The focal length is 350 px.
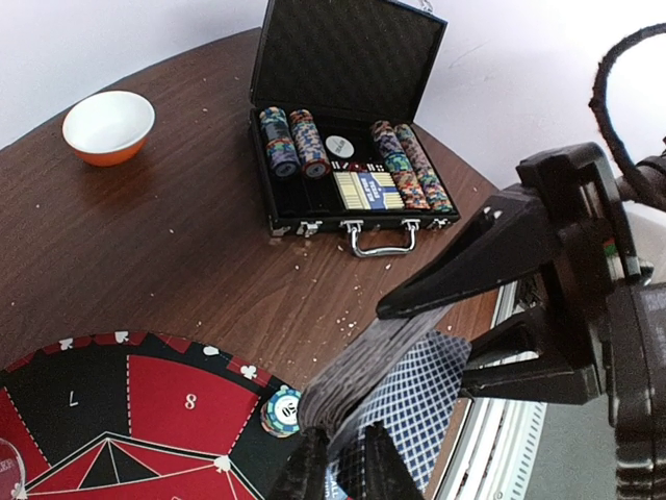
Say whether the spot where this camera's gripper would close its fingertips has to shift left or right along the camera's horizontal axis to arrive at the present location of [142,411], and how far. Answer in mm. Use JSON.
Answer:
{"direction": "left", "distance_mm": 182}

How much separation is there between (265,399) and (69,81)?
0.507m

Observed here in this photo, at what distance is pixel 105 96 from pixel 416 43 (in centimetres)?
47.8

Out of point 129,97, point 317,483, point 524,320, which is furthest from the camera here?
point 129,97

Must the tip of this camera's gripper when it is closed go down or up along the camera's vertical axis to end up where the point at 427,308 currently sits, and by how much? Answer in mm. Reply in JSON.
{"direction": "up", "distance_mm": 34}

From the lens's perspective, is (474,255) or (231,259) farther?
(231,259)

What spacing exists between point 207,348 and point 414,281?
0.812 ft

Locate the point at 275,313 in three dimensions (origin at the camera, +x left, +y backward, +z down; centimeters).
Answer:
(7.2, -36.6, 5.6)

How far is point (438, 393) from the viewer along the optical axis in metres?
0.121

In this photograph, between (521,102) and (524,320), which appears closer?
(524,320)

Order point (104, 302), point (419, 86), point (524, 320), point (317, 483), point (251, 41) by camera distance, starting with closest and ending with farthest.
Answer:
point (317, 483), point (524, 320), point (104, 302), point (419, 86), point (251, 41)

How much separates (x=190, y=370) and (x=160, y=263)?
0.120 metres

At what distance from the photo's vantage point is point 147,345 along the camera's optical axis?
0.956ft

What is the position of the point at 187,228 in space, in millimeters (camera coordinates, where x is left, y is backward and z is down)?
(177, -371, -36)

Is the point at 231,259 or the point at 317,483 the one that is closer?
the point at 317,483

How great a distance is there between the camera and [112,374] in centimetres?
26.4

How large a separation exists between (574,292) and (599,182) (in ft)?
0.125

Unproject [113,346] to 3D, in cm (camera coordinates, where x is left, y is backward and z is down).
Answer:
(21.7, -27.6, 8.2)

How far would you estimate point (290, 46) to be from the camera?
1.415 feet

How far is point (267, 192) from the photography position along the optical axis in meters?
0.401

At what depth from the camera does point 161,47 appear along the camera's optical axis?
0.475 m

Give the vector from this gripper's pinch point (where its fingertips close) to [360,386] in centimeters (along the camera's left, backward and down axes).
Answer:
(-0.4, -0.5, -1.5)

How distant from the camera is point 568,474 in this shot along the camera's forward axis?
15.59 inches

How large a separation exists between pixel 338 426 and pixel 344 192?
39.4 centimetres

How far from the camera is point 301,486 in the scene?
6.1 centimetres

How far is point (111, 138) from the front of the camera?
36.6cm

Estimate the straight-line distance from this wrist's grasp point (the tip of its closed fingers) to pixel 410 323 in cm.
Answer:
5.0
